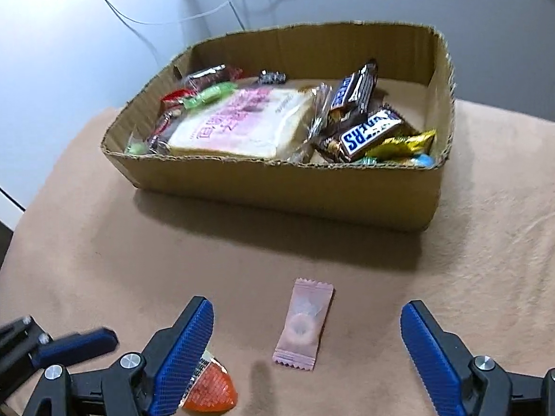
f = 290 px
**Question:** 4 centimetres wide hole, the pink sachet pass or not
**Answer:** yes

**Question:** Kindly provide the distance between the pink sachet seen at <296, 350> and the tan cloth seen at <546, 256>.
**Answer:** ~16.4 centimetres

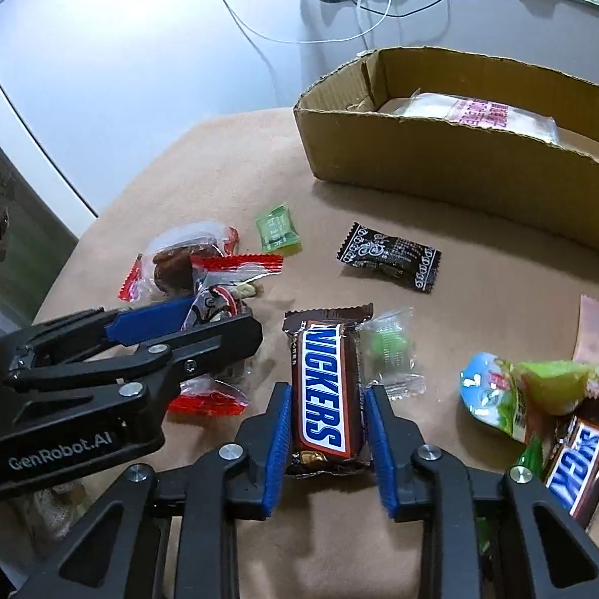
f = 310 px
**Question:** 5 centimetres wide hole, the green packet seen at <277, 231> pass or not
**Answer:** yes

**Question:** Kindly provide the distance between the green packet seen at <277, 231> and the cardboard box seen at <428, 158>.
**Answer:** ~10.2 centimetres

